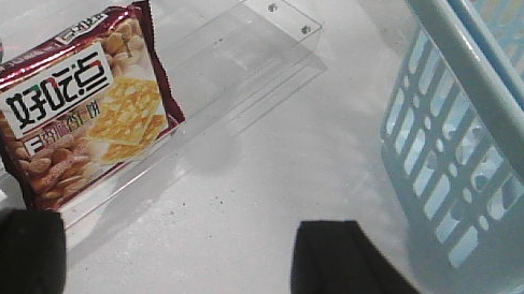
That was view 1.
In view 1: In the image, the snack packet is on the left.
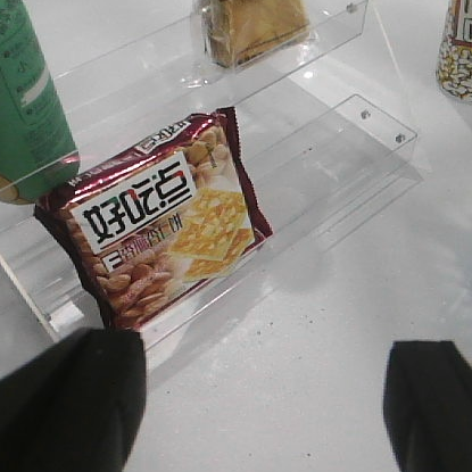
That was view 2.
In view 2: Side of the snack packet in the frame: left.
